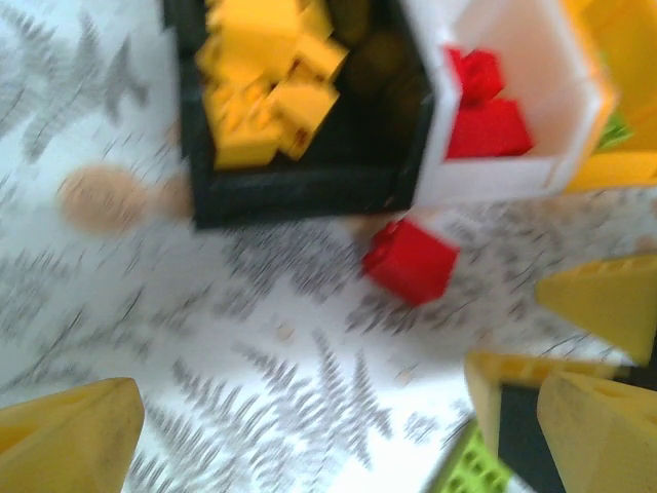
Someone directly in front of the camera, looking back at it, wants to face the square lime green lego at [470, 471]. Should they turn right or left?

left

Suppose you stand behind the camera facing the same way. Which shoulder, left or right, is the square lime green lego at [470, 471] closer to?

right

